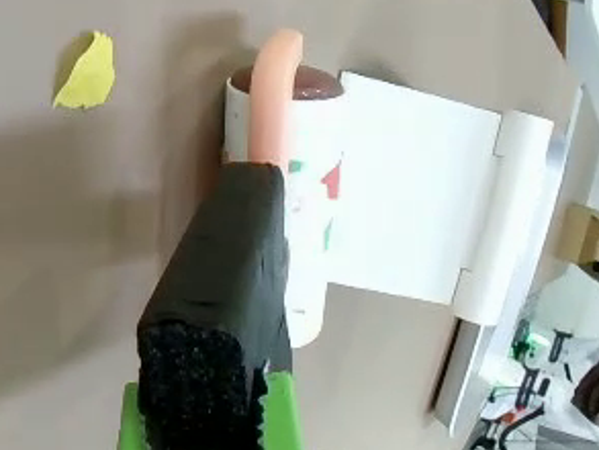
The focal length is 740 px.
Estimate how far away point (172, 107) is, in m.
0.24
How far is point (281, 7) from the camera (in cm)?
28.0
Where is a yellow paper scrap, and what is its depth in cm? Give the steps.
Location: (82, 70)
Edges: (74, 108), (111, 46)
Size in pixels = sqrt((111 - 74)^2 + (108 - 46)^2) = 72 px
True size: about 2.1 cm
Depth = focal length * true size / size in pixels = 740 * 2.1 / 72 = 21.6 cm
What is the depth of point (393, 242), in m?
0.36
